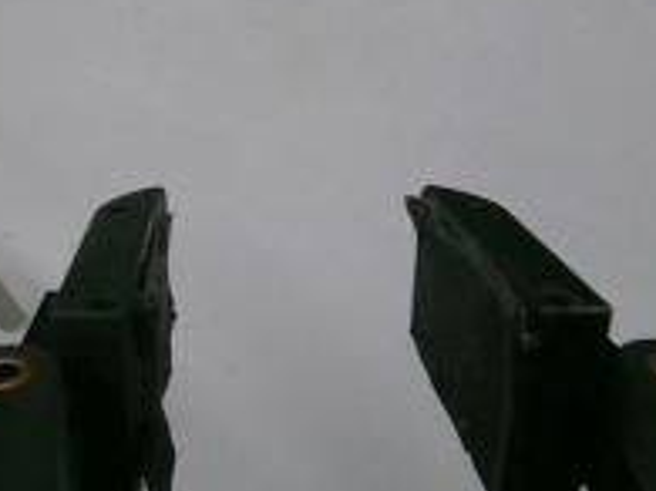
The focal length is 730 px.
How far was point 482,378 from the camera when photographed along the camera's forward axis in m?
0.083

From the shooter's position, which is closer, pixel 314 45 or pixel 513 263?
pixel 513 263

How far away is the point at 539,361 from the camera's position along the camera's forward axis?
0.246 ft

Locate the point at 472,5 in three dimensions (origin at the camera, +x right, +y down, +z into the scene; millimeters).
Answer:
(72, -123, 376)

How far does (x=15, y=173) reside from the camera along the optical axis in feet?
0.989

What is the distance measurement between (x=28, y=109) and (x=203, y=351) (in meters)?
0.156

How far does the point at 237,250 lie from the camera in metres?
0.282

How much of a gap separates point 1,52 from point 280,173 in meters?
0.166

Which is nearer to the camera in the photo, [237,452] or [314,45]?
[237,452]

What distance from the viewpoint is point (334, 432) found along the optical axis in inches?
9.53

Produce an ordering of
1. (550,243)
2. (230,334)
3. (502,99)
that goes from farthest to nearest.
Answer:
(502,99), (550,243), (230,334)

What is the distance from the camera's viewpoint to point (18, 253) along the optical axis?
10.89 inches

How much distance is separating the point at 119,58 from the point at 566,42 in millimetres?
216

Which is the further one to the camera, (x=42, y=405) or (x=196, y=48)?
(x=196, y=48)

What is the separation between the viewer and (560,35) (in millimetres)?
364

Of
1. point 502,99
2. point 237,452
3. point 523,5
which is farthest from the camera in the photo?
point 523,5

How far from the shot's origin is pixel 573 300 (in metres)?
0.075

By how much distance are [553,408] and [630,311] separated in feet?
0.704

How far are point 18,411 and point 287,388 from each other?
191mm

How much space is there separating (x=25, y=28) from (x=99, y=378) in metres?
0.343

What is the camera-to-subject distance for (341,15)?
0.368m

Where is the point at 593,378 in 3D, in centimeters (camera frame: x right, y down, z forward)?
(2.5, 1.3, 7.6)

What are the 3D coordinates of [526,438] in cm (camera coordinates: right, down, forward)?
(1.9, 1.9, 7.8)
